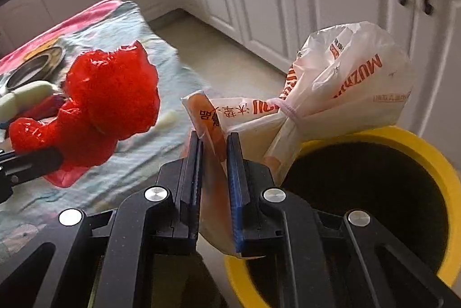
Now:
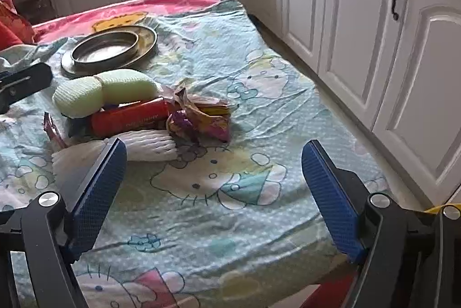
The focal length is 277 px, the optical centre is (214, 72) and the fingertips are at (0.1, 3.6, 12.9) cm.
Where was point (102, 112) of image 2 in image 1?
[18, 115]
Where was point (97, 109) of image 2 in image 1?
[14, 113]
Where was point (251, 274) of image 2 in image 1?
[112, 202]
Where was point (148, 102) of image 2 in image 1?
[47, 99]
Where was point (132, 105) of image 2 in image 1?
[37, 104]
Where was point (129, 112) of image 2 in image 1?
[36, 109]
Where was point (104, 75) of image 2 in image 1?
[17, 89]
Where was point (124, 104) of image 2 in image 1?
[32, 105]
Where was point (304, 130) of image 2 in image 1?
[161, 89]
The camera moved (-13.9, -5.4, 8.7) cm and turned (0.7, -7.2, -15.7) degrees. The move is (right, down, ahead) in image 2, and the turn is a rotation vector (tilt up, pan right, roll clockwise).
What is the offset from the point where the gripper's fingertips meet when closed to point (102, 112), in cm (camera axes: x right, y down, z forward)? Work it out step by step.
Match in image 1: (18, 115)
Lens distortion: too large to triangulate
Depth by eye ~ 30.1 cm
Right of the camera ~ -13.0 cm
Down from the camera ~ 4.7 cm
Offset = (right, down, depth) - fingertips = (-13.0, 4.7, 30.1) - (0.1, 3.6, 12.9) = (-13.1, 1.1, 17.2) cm
If I closed now, would that point be between the fingertips? no
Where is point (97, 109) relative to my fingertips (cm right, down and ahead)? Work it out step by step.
Match in image 1: (14, 113)
Lens distortion: too large to triangulate
Depth by eye ~ 29.5 cm
Right of the camera ~ -13.4 cm
Down from the camera ~ 4.2 cm
Offset = (right, down, depth) - fingertips = (-13.4, 4.2, 29.5) - (0.1, 3.6, 12.9) = (-13.5, 0.6, 16.6) cm
If I closed now, would that point be between the fingertips? no
